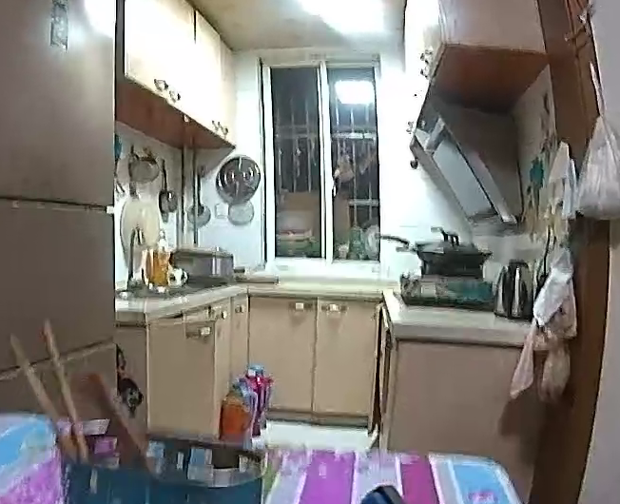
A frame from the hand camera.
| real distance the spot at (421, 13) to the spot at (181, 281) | 1.93 m |
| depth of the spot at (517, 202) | 2.32 m |
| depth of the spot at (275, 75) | 3.86 m |
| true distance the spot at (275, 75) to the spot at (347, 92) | 0.49 m |
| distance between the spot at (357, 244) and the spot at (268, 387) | 1.20 m |
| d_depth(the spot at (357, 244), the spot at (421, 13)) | 1.62 m |
